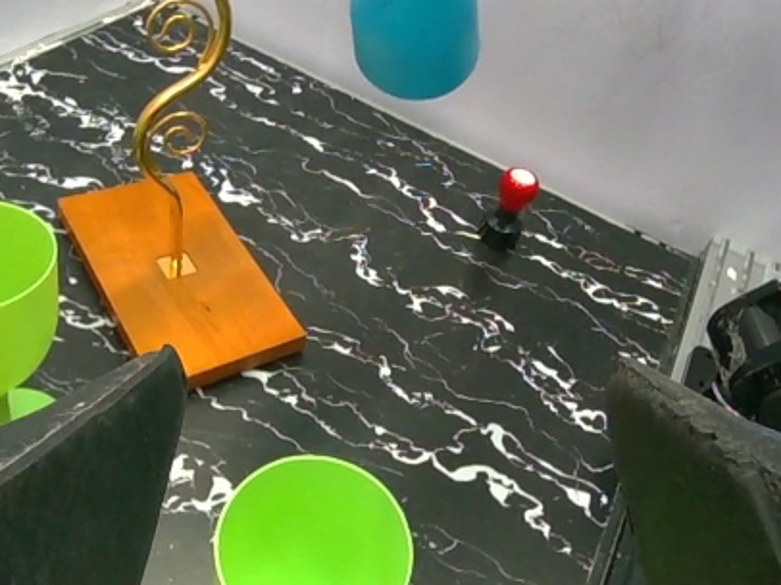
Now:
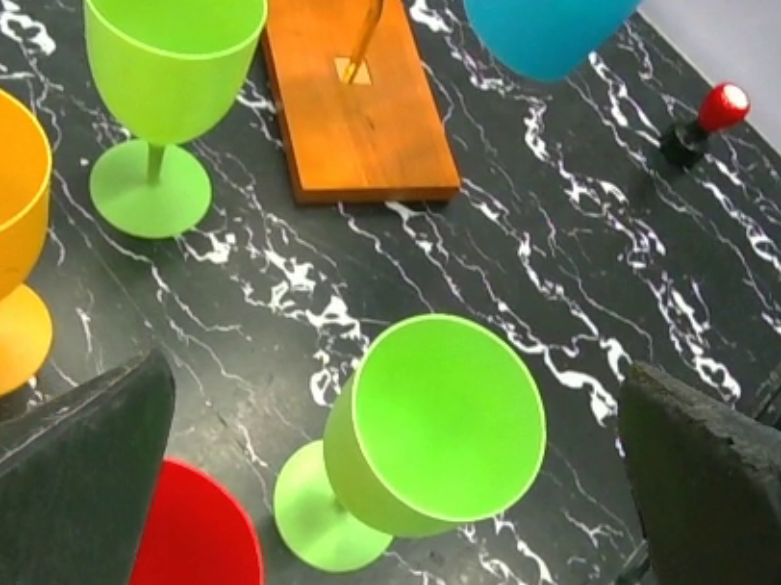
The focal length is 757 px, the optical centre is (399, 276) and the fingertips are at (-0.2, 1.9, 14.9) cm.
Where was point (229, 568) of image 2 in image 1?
out of view
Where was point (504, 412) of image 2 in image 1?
[370, 528]
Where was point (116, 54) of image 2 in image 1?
out of view
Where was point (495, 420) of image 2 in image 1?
[367, 538]
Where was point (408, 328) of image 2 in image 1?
[256, 481]
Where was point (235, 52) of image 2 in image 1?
[36, 289]
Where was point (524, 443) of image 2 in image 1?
[394, 550]
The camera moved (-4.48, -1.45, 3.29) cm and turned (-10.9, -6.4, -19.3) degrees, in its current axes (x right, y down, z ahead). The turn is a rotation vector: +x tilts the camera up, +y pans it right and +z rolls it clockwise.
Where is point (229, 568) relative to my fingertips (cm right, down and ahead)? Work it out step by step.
Match in image 1: out of view, so can't triangulate
Depth by eye: about 26.6 cm
Right of the camera = (x - centre x) * depth / focal length = (229 - 399) * 26.6 / 757 = -6.0 cm
Down from the camera = (y - centre y) * depth / focal length = (568 - 276) * 26.6 / 757 = 10.3 cm
Offset = (right, down, depth) - fingertips = (-6.0, 10.3, 26.6) - (-0.2, 1.9, 14.9) = (-5.8, 8.4, 11.7) cm
Between the fingers? no
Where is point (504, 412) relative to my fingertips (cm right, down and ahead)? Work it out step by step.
Match in image 1: (370, 528)
Lens distortion: small
Without the rotation = (370, 528) rotated by (10.9, 6.4, 19.3) degrees = (398, 369)
Disparity in x = 398 - 504 = -106 px
Pixels from centre = 398 - 399 = -1 px
Depth = (focal length * move right - pixels from centre * move ahead) / disparity = (757 * (-4.48) - (-1) * 3.29) / (-106) = (-3391.36 - (-3.29)) / (-106) = -3388.07 / (-106) = 32.0 cm
Right of the camera = (x - centre x) * depth / focal length = (504 - 399) * 32.0 / 757 = 4.4 cm
Down from the camera = (y - centre y) * depth / focal length = (412 - 276) * 32.0 / 757 = 5.7 cm
Offset = (right, down, depth) - fingertips = (4.4, 5.7, 32.0) - (-0.2, 1.9, 14.9) = (4.6, 3.8, 17.1) cm
Between the fingers? no
